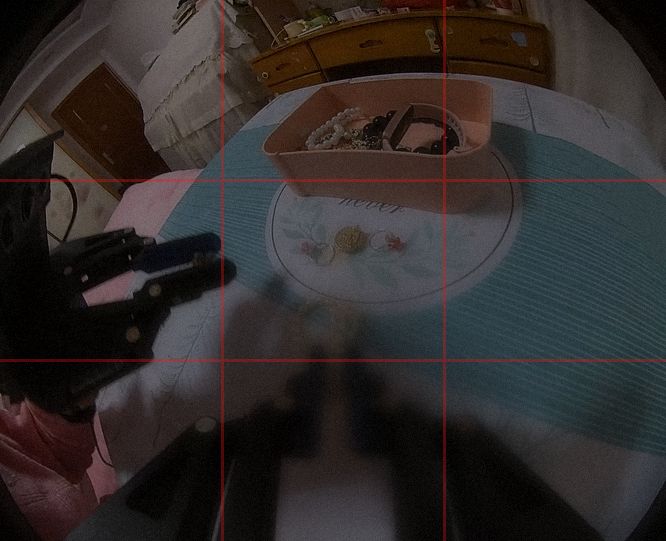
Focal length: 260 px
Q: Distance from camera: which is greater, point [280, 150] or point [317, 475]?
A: Point [280, 150].
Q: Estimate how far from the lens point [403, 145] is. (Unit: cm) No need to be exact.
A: 19 centimeters.
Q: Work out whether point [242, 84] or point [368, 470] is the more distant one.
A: Point [242, 84].
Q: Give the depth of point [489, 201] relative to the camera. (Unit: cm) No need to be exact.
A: 14 centimeters.
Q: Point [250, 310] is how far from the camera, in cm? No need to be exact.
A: 17 centimeters.
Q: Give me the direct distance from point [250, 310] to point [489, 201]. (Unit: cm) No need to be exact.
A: 18 centimeters.
